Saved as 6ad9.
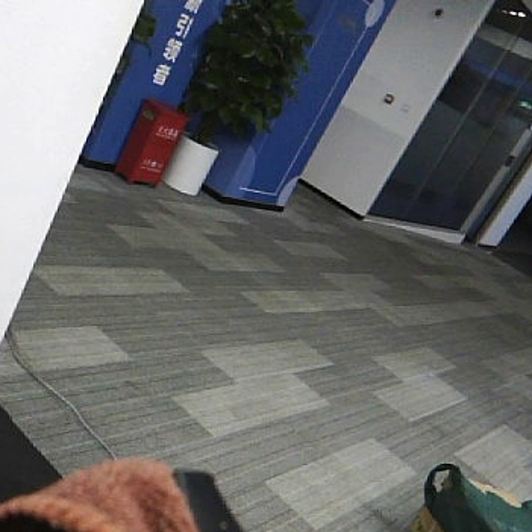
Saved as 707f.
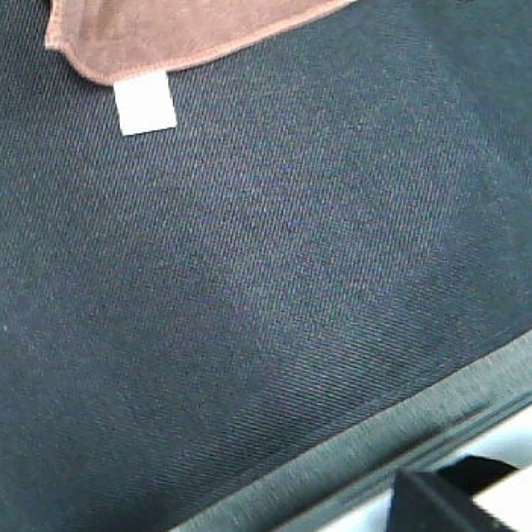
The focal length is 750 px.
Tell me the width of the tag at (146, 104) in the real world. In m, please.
0.03 m

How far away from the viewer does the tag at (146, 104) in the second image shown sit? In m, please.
0.36 m

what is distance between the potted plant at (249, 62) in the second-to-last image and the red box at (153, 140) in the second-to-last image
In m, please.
0.87 m

